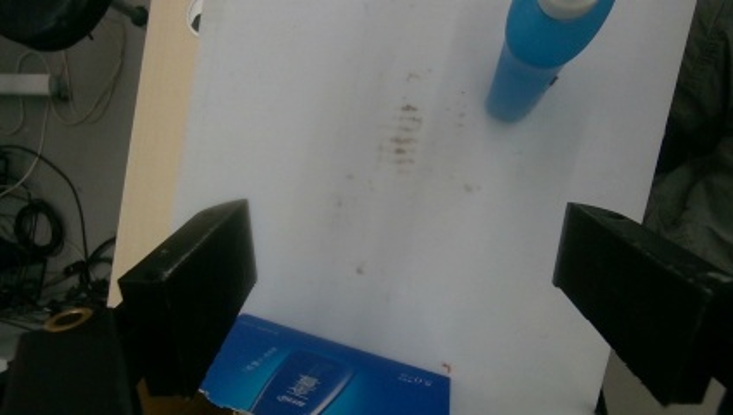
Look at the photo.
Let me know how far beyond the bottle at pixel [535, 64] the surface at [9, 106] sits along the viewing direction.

1124 millimeters

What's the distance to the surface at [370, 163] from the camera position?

402 millimeters

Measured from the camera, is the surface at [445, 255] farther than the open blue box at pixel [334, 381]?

yes

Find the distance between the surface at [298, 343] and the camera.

392 millimeters

